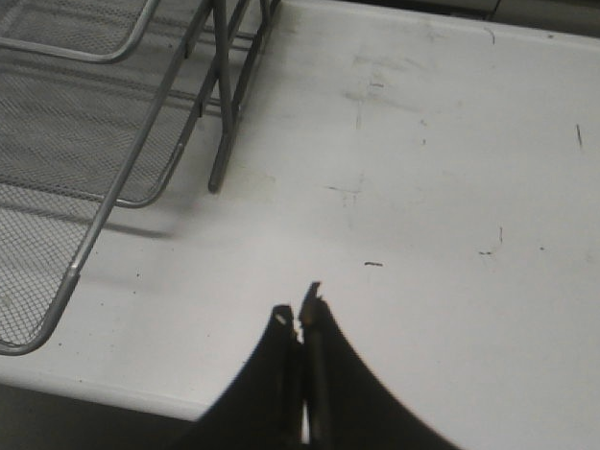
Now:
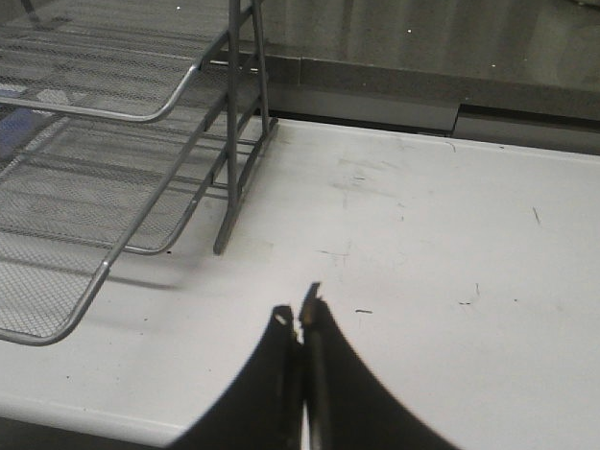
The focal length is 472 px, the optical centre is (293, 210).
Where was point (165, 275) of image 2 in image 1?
[156, 220]
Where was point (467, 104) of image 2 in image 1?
out of view
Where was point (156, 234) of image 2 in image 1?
[142, 179]
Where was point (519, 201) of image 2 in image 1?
[562, 116]
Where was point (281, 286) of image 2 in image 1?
[284, 233]
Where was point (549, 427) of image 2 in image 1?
[559, 400]
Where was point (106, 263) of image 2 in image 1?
[76, 264]
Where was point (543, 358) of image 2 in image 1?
[563, 320]
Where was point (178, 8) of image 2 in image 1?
out of view
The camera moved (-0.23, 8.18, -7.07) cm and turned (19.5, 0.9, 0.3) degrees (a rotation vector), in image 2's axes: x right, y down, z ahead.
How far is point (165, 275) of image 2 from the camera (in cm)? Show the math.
Same point in image 1: (156, 220)
Lens distortion: small
Without the rotation = (156, 220) rotated by (-19.5, -0.9, -0.3) degrees = (139, 390)
Shift in y = 390 - 275 = 115 px
Pixels from centre = 390 - 210 = 180 px
Depth = (focal length × move down - pixels from centre × move ahead) / shift = (472 × 8.18 - 180 × (-7.07)) / 115 = (3860.96 - (-1272.6)) / 115 = 5133.56 / 115 = 44.6 cm
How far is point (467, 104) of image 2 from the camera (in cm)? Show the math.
Same point in image 1: out of view, so can't triangulate
Estimated depth ≈ 63.3 cm
